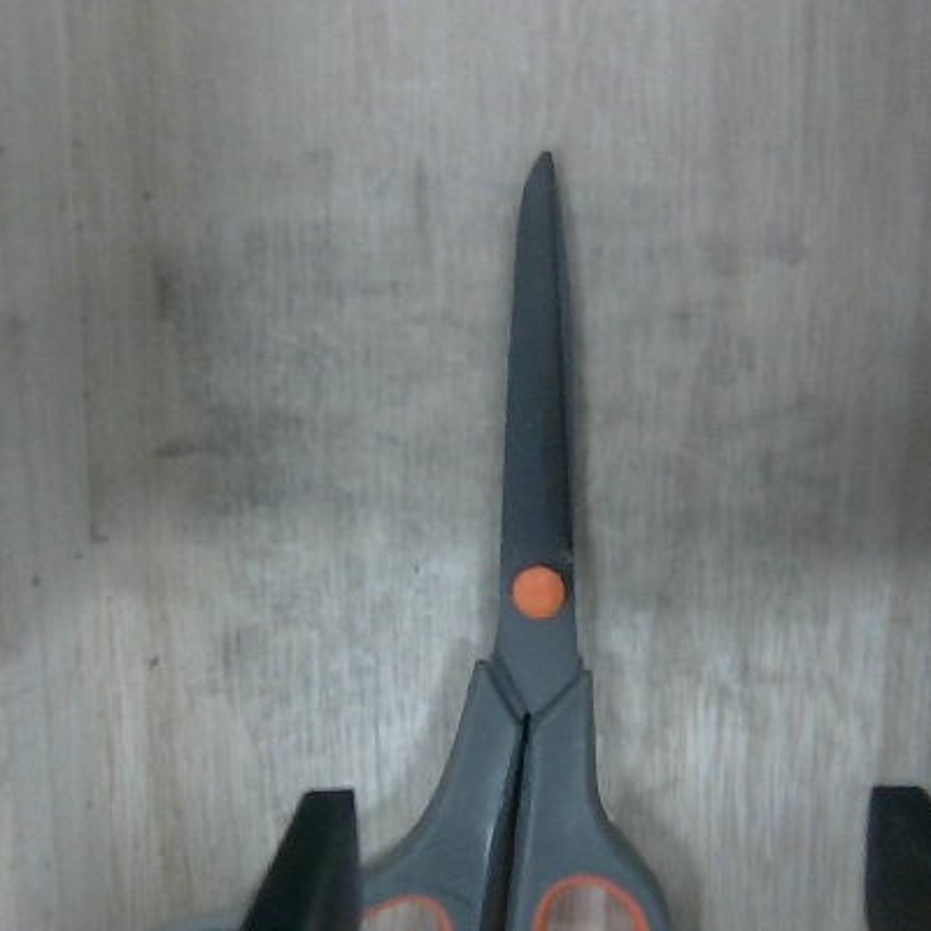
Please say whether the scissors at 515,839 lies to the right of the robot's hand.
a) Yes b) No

b

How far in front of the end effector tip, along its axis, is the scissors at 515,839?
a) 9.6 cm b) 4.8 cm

b

